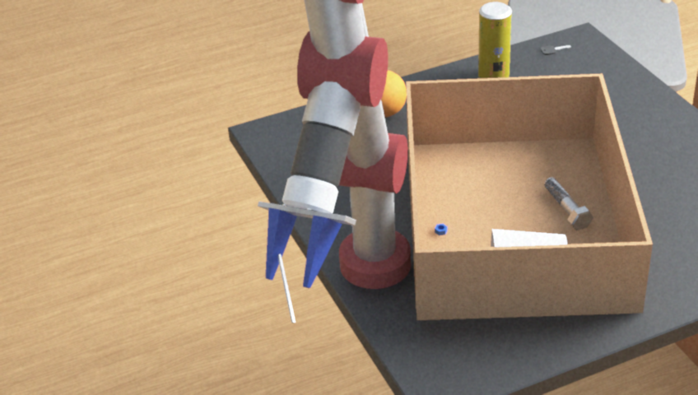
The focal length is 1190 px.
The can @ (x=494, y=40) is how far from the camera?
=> 1.96 meters
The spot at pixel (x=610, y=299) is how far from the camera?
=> 1.56 meters
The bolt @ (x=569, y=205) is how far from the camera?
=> 1.72 meters
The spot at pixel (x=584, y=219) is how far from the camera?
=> 1.70 meters
